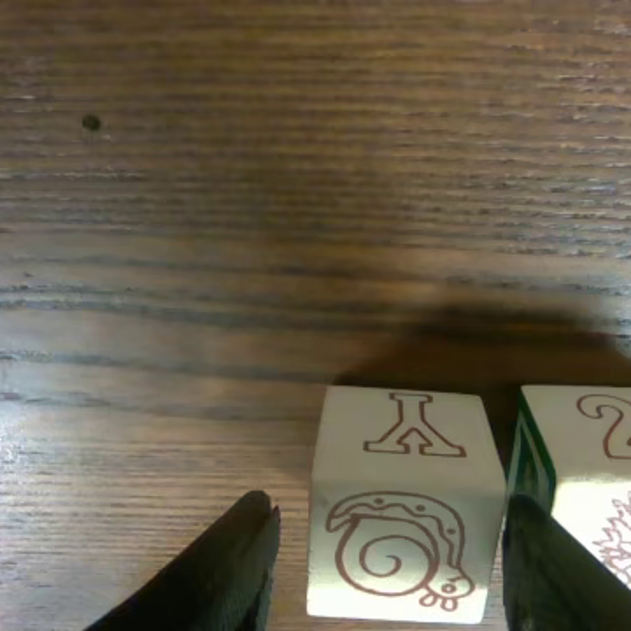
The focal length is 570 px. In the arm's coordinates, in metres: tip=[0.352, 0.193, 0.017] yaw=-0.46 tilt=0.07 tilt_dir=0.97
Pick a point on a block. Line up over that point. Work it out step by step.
Block: pixel (409, 472)
Spot straight below the gripper: (384, 522)
Error right in the image ≈ 0.005 m
Error up in the image ≈ 0.011 m
Image right, in the arm's axes = (cos(yaw), sin(yaw)) = (cos(-0.46), sin(-0.46)) = (0.896, -0.444)
Image up, in the arm's axes = (-sin(yaw), cos(yaw)) = (0.444, 0.896)
Move = error right * image right + error up * image up = 0.005 * (0.896, -0.444) + 0.011 * (0.444, 0.896) = (0.009, 0.008) m
New position = tip + move = (0.352, 0.193) + (0.009, 0.008) = (0.361, 0.201) m
Length of the move = sqrt(0.009^2 + 0.008^2) = 0.012 m
Lined up before moving (within 0.02 m)? 0.012 < 0.02, so yes
